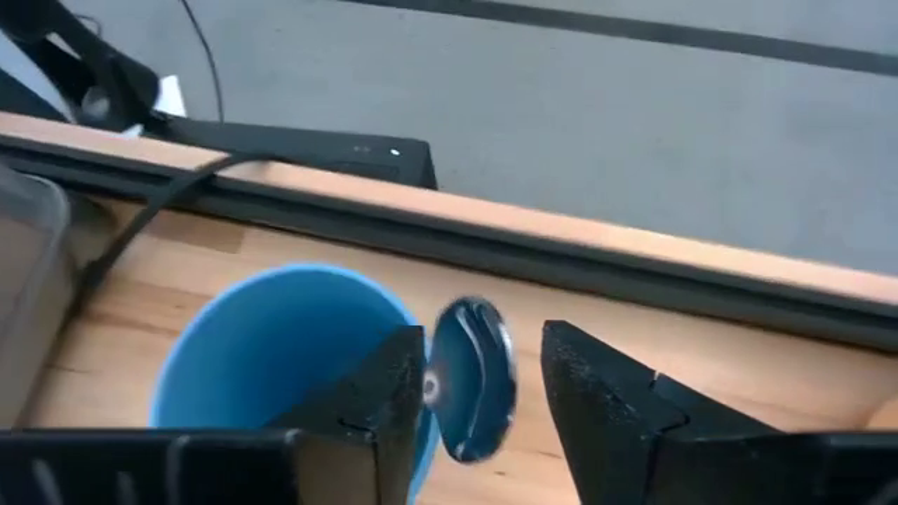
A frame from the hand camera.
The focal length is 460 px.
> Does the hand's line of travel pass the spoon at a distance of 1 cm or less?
nope
